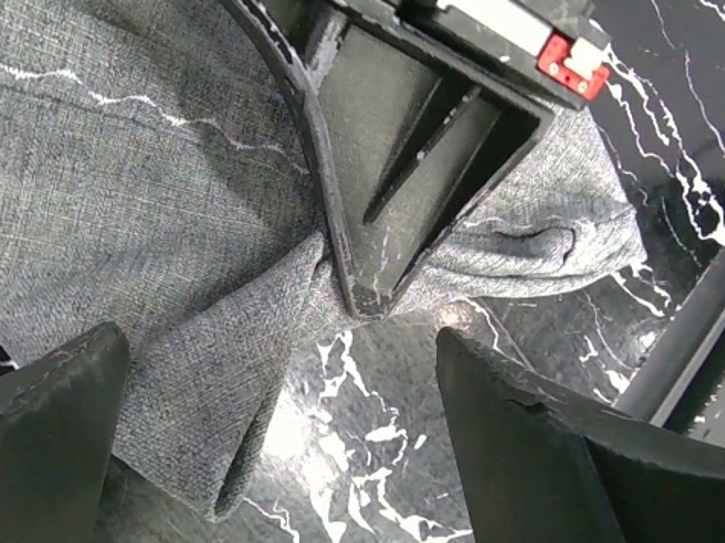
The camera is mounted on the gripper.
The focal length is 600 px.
How far past the fingertips, in the pointing direction, is the cloth @ column 83, row 125?
0.068 metres

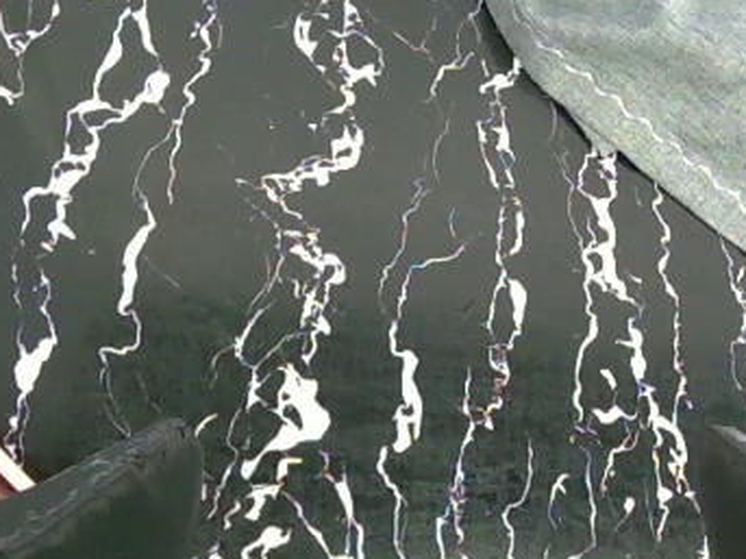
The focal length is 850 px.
How far past the fingertips, in the pointing direction, is the cloth @ column 710, row 48?
0.352 metres

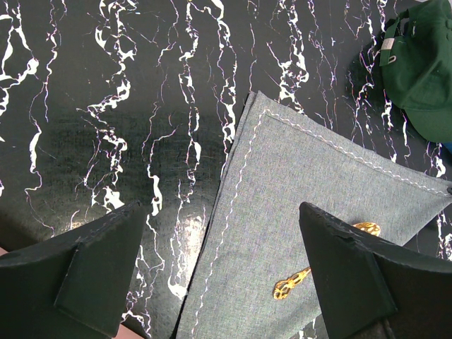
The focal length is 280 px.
How far past the fingertips, in the pointing direction, is the cloth @ column 287, row 162?
0.210 metres

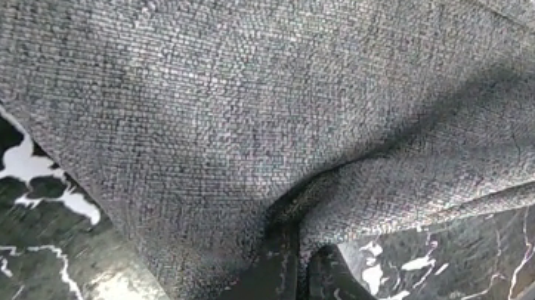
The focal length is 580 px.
How far past the fingertips, in the pointing direction, is the cloth @ column 351, row 21?
0.031 metres

